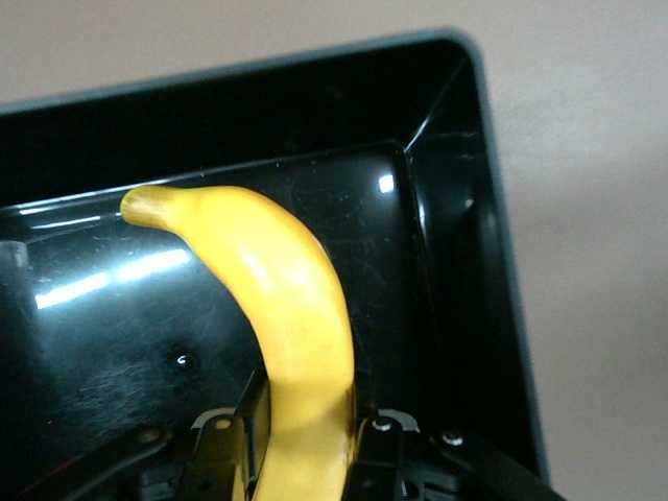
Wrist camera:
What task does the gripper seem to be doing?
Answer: Picking up or placing a banana
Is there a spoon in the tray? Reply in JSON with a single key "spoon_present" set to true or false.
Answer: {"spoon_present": false}
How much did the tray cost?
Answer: The photo can't show what the tray cost.
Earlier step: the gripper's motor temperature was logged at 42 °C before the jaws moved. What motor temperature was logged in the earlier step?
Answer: 42 °C
Looking from the camera, how much further away is point (339,142) than point (230,134)? No need to be exact. Tell me briefly.
Answer: 4 cm.
Where along the depth axis is the banana at (282,303), counting from the camera? No need to be exact. Tell me briefly.
Answer: Roughly 13 cm.
Which is further off, point (264,94) or point (545,143)? Tell me briefly.
Answer: Looks like point (545,143).
